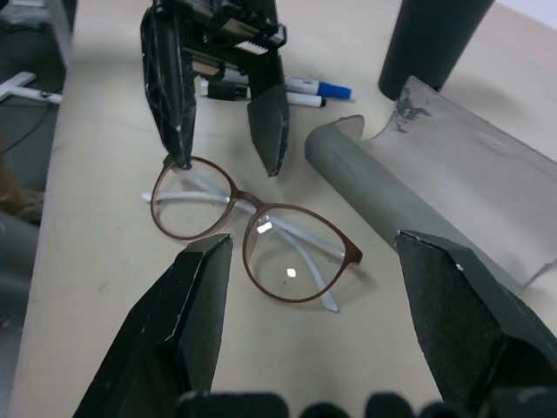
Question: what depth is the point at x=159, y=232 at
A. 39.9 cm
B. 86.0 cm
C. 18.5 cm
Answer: C

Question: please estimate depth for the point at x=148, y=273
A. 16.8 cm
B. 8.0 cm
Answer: A

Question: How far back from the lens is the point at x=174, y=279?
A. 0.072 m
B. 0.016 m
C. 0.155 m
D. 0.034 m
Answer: A

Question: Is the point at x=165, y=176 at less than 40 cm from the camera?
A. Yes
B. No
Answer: A

